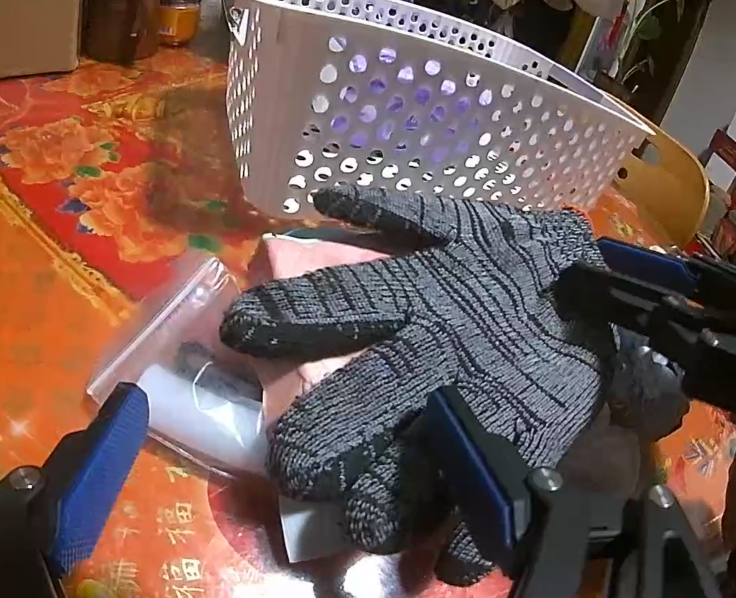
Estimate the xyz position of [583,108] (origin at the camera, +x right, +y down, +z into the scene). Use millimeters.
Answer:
(131, -106, 214)

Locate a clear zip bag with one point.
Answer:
[184,349]

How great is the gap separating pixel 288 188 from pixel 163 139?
0.133m

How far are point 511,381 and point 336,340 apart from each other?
0.065m

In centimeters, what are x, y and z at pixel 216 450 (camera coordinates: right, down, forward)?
(-4.8, 5.0, 13.0)

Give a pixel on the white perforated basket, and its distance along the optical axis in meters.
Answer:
(410, 108), 0.189 meters

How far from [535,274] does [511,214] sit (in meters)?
0.032

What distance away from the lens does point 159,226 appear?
0.687 ft

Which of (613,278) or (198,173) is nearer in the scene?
(613,278)

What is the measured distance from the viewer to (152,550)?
0.360 ft

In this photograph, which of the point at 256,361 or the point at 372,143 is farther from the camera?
the point at 372,143

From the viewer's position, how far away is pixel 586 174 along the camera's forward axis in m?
0.268

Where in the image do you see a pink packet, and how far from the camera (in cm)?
(318, 265), 15.7 cm

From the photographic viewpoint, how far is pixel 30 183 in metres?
0.196

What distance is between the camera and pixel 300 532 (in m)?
0.117

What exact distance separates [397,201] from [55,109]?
0.973 feet

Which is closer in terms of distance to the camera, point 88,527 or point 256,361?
point 88,527

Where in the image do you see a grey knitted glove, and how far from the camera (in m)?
(446, 313), 0.148 m

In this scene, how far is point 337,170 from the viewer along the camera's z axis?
209 mm

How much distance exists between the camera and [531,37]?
2.873 ft

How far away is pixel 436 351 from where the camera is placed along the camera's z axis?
13.8cm
